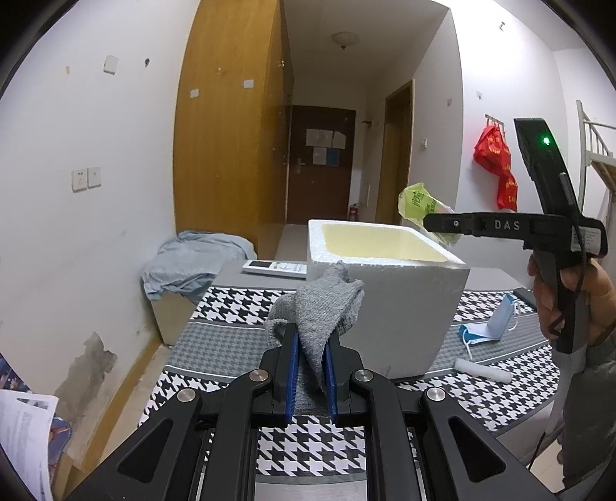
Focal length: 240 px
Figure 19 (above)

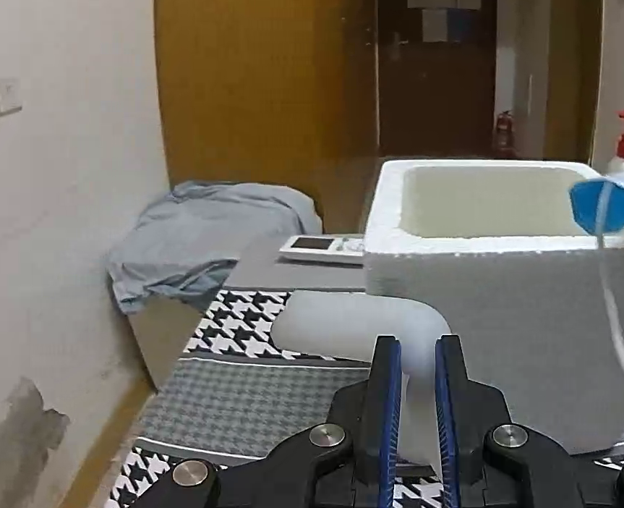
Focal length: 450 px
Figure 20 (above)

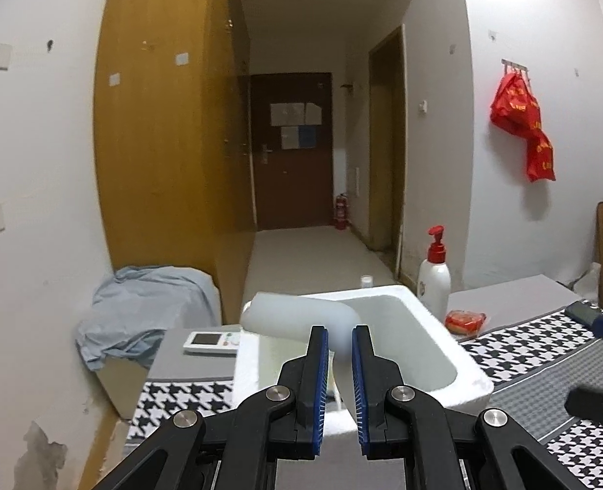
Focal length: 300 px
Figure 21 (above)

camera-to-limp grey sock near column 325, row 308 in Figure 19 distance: 0.117 m
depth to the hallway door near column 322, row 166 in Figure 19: 3.664 m
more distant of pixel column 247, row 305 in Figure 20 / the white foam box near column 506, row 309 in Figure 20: pixel column 247, row 305 in Figure 20
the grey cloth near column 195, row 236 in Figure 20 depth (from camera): 1.288 m
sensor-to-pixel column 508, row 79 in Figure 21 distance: 1.088 m
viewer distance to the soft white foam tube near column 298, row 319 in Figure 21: 0.136 m
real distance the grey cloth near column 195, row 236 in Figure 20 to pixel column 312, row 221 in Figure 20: 0.414 m
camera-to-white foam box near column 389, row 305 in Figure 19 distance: 0.224 m
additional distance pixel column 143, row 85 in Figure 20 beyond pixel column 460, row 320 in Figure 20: 1.178 m
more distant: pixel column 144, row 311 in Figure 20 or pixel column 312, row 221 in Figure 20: pixel column 312, row 221 in Figure 20
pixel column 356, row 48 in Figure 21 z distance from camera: 2.882 m
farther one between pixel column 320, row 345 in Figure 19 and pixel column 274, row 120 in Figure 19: pixel column 274, row 120 in Figure 19
